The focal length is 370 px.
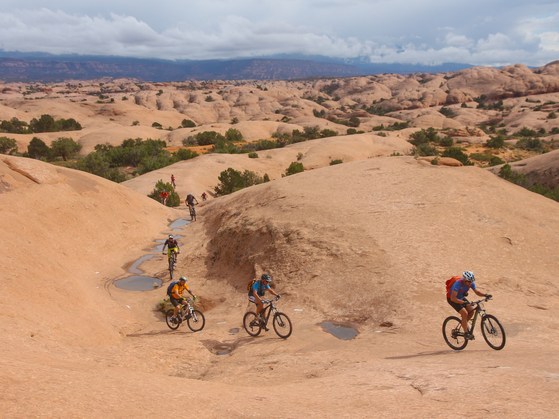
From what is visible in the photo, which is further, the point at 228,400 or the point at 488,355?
the point at 488,355

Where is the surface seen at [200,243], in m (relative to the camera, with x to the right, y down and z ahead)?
(-3.65, 1.61, 17.90)

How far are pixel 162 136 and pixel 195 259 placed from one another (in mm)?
47169

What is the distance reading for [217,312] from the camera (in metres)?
11.9

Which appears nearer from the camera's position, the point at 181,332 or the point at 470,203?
the point at 181,332

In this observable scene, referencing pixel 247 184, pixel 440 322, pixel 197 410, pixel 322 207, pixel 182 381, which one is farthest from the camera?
pixel 247 184

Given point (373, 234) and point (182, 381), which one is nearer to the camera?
point (182, 381)

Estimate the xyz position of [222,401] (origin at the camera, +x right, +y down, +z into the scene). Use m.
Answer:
(-0.75, 2.58, 5.10)

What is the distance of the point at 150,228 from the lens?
65.7 feet

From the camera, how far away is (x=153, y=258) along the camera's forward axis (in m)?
16.8

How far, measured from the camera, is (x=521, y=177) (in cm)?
2365

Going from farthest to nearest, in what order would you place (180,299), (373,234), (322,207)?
(322,207)
(373,234)
(180,299)

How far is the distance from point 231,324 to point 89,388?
5.79 m

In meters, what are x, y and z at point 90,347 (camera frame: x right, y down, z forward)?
(-4.05, 2.98, 8.46)

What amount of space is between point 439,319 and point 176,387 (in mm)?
5946

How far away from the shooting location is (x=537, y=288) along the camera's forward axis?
945 centimetres

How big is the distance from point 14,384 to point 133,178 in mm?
31313

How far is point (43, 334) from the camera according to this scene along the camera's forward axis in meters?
8.37

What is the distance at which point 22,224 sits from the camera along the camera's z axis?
13.9 m

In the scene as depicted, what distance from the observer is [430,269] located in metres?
10.3

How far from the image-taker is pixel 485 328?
6713 millimetres

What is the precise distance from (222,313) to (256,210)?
636 cm

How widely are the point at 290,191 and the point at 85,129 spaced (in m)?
55.0
